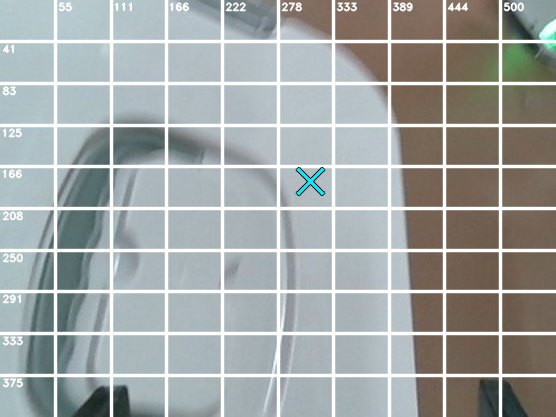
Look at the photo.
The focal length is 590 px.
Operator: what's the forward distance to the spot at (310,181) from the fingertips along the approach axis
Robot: About 145 mm.
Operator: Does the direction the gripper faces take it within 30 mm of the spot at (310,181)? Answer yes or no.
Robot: No.
